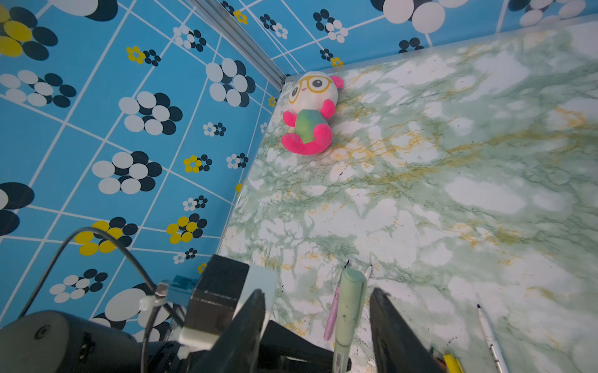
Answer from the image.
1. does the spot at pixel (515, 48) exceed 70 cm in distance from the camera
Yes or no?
no
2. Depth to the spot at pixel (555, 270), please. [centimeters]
I'd say 22 cm.
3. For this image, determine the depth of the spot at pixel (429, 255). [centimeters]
That's 29 cm.
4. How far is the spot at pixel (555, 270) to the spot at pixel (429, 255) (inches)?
Close to 5 in.
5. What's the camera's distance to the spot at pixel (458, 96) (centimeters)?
Its depth is about 34 cm.
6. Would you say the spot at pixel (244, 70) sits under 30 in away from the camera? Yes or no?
yes
